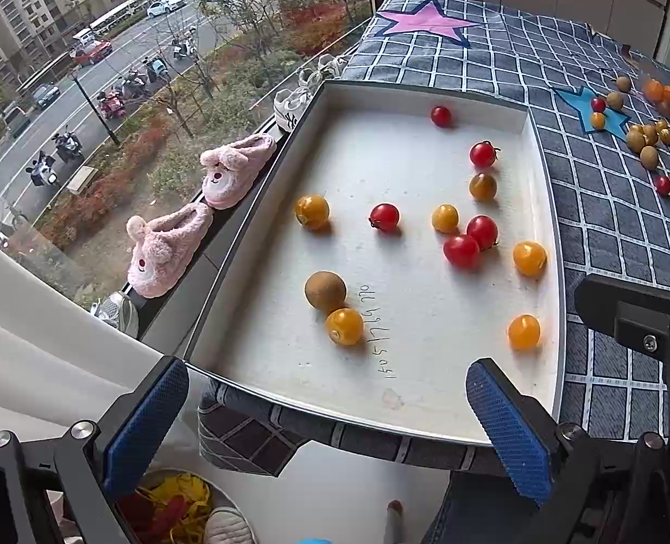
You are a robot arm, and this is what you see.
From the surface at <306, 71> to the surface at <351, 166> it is 79 centimetres.
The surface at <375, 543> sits 52 centimetres from the camera.
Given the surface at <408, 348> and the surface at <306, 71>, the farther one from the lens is the surface at <306, 71>.
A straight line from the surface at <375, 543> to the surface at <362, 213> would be 67 centimetres long.
